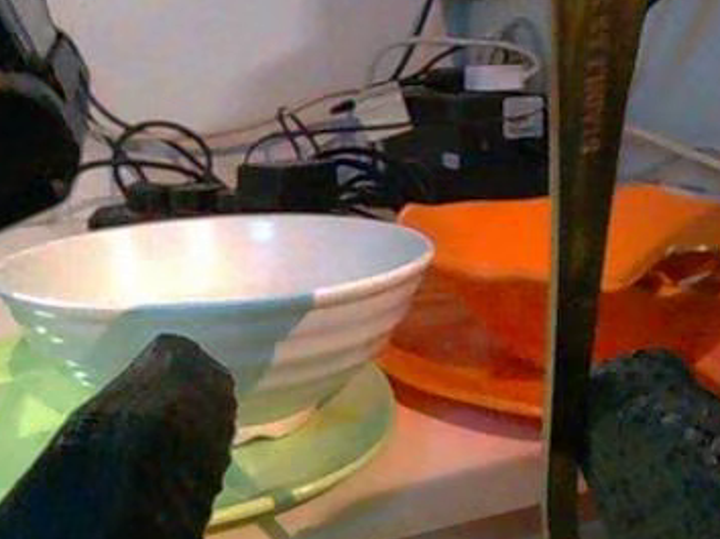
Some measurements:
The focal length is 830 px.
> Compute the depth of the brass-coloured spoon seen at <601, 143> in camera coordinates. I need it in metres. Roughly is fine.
0.08
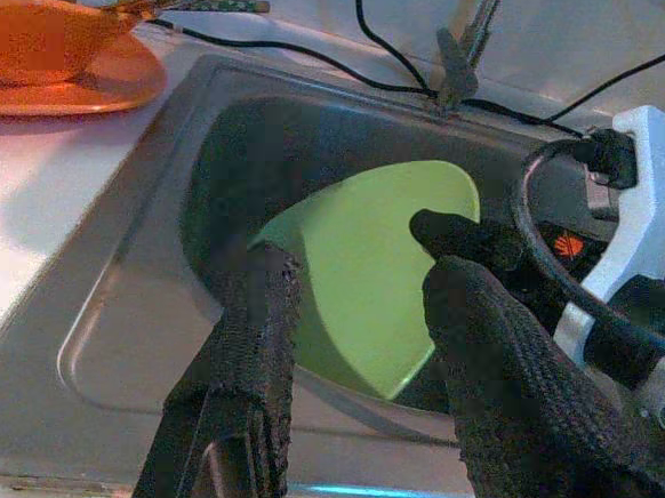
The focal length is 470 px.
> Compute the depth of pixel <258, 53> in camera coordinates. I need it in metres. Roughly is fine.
0.49
